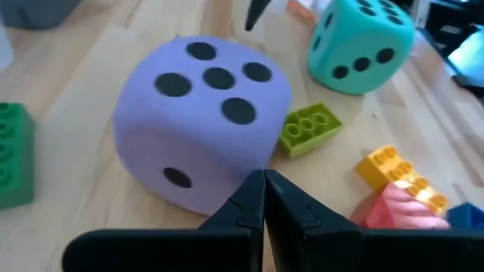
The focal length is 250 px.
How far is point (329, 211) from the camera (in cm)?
6.8
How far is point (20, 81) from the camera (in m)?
0.189
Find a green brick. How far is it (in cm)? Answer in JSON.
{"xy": [313, 125], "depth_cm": 20.3}
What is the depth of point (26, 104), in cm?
17.8
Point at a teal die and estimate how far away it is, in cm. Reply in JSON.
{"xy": [361, 41], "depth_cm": 23.0}
